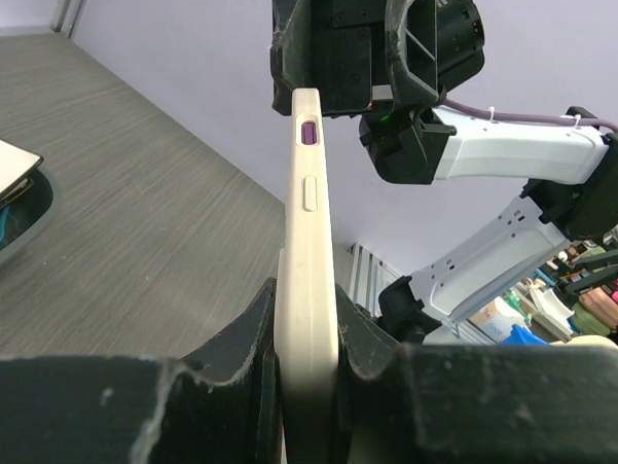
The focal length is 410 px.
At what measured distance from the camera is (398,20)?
0.572ft

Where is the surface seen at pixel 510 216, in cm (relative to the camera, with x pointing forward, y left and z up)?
(49.8, -25.1, 1.9)

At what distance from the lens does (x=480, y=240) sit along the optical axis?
52.0 cm

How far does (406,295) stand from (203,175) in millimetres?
406

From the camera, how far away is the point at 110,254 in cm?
47.8

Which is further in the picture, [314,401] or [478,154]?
[478,154]

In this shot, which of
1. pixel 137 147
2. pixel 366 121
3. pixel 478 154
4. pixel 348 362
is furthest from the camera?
pixel 137 147

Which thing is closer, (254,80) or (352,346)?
(352,346)

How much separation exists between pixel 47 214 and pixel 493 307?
3.049ft

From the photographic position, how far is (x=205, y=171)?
72.9 cm

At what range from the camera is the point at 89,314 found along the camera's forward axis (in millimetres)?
412

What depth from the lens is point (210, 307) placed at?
51.8cm

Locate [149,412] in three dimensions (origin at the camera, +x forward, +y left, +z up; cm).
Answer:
(3.1, 1.2, -1.4)

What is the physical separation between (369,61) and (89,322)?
36.1cm

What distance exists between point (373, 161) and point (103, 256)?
0.329m

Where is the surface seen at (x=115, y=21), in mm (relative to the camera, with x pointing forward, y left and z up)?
(762, 363, 396)

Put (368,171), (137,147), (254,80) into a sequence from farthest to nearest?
(368,171)
(254,80)
(137,147)

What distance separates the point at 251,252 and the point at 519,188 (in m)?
0.546

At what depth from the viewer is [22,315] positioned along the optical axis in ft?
1.217

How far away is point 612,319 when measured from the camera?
3826 mm

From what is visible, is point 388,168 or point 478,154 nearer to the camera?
point 388,168

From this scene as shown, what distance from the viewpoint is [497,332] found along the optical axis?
1000mm

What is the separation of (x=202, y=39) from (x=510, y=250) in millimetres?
642
